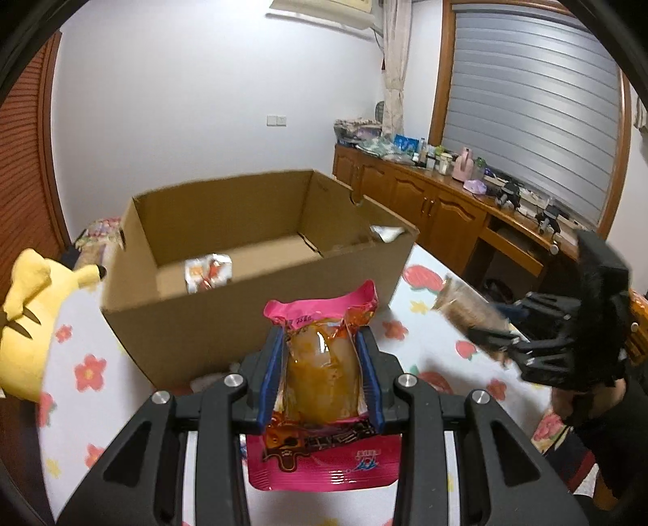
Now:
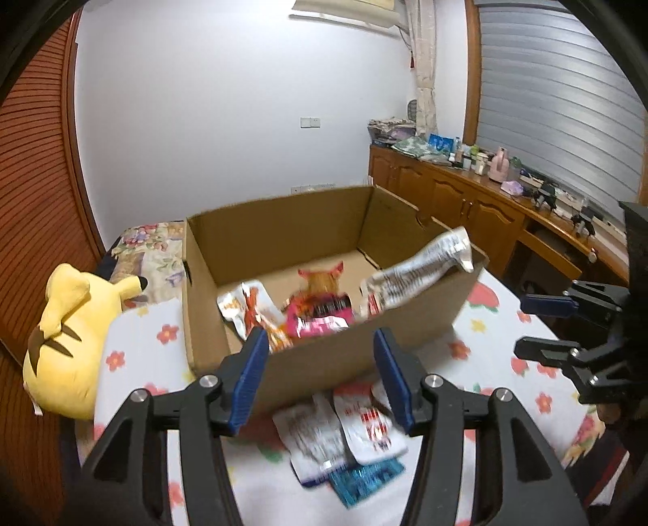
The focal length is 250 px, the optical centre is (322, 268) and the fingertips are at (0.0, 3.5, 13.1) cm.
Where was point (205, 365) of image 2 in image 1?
[116, 307]
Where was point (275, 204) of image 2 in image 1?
[215, 185]
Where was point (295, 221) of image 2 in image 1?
[233, 203]
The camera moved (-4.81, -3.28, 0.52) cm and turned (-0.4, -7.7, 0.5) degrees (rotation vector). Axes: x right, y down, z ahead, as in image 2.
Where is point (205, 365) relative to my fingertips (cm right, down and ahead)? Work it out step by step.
Same point in image 1: (116, 307)
Lens distortion: noticeable, but triangulation still works here
Corrected for the turn = (116, 307) rotated by (0.4, 7.7, -0.5) degrees = (168, 303)
Parallax in y = 303 - 365 = -62 px
Pixels from centre = 303 - 268 = 35 px
Depth = (focal length × move down - pixels from centre × move ahead) / parallax = (250 × (-3.28) - 35 × 0.52) / (-62) = (-820 - 18.2) / (-62) = -838.2 / (-62) = 13.5 cm
Right of the camera ≈ -7.3 cm
Down from the camera ≈ 6.0 cm
Offset = (right, down, depth) - fingertips = (-7.3, 6.0, 13.5) - (0.0, 3.5, 13.1) = (-7.3, 2.5, 0.4) cm
If I closed now, would that point be between the fingertips? no
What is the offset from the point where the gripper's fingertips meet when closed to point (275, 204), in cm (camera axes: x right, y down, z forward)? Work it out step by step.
Same point in image 1: (215, 185)
Lens distortion: too large to triangulate
Depth by eye ≈ 34.4 cm
Right of the camera ≈ -6.7 cm
Down from the camera ≈ -9.2 cm
Offset = (right, down, depth) - fingertips = (-6.7, -9.2, 34.4) - (0.0, 3.5, 13.1) = (-6.7, -12.7, 21.3) cm
If I closed now, would that point be between the fingertips? no
